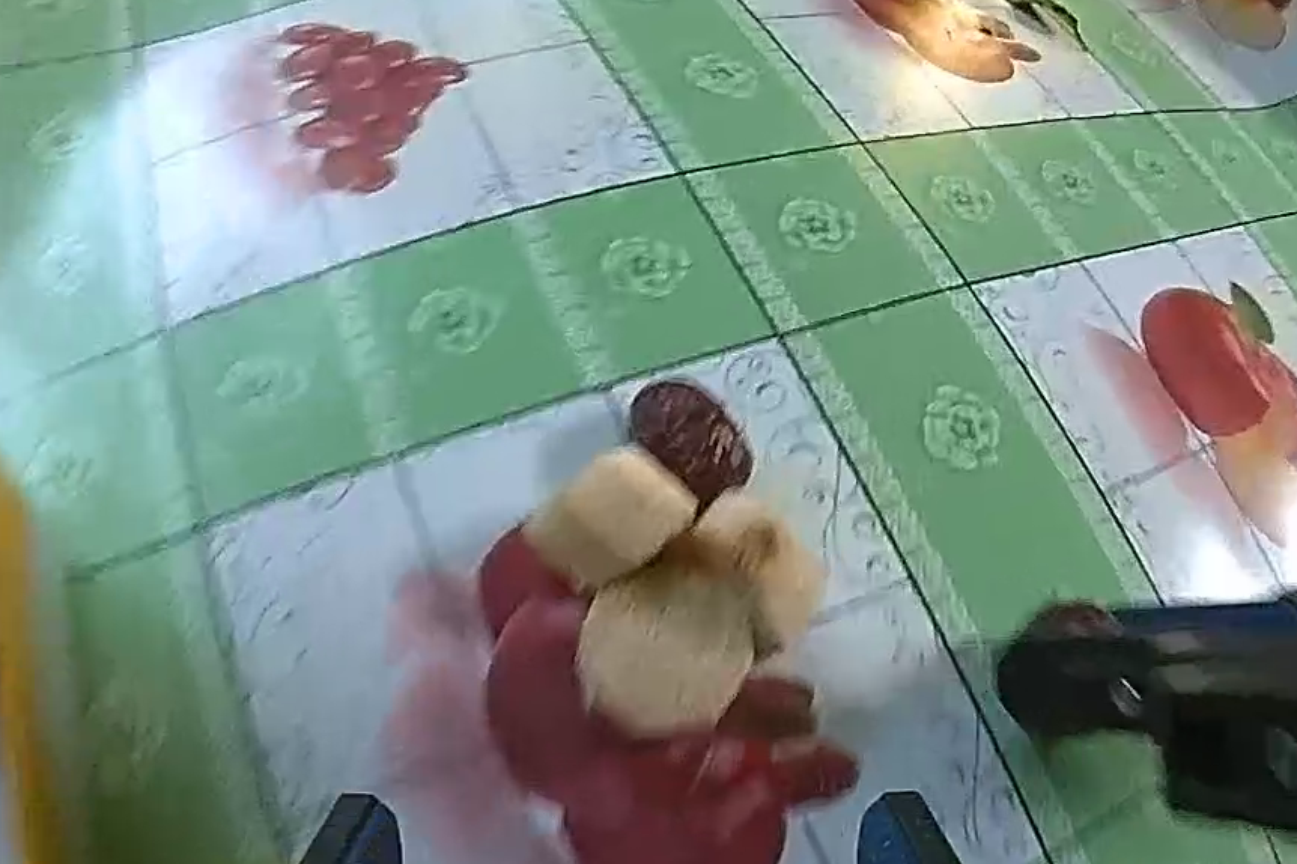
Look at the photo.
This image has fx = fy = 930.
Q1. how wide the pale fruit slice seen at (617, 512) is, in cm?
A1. ~2.8cm

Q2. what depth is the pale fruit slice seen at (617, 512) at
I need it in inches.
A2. ~6.7in

